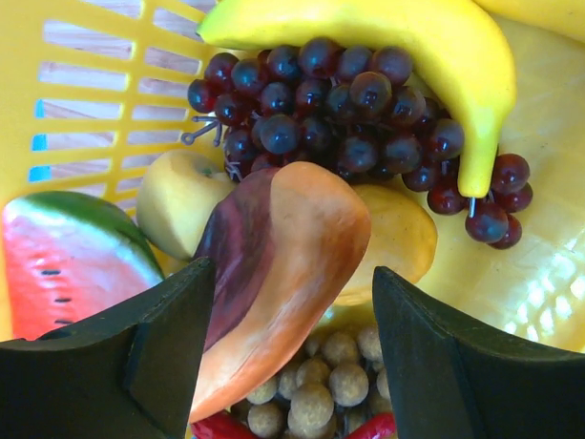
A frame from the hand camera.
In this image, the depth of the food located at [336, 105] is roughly 16 centimetres.
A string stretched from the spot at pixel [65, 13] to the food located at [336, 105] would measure 11 centimetres.
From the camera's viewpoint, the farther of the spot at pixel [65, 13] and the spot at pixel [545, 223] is the spot at pixel [545, 223].
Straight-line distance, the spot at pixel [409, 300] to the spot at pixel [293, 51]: 14 centimetres.
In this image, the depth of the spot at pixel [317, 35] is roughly 18 centimetres.
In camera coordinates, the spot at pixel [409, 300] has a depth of 10 centimetres.
